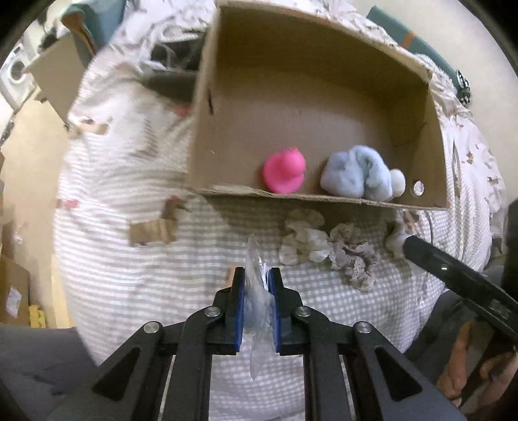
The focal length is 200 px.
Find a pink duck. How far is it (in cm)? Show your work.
Pixel: (285, 172)
Edges: (263, 178), (306, 166)
Apparent span = √((306 − 263)² + (178 − 166)²) = 45 px
True span ≈ 4.6 cm
Distance = focal length × true span ÷ apparent span = 200 × 4.6 ÷ 45 = 20.4 cm
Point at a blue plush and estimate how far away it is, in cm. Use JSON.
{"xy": [356, 175], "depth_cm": 17.9}
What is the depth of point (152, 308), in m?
0.145
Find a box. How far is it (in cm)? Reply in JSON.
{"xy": [324, 97], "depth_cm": 22.5}
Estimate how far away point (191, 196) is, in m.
0.193
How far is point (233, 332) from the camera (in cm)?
6.8
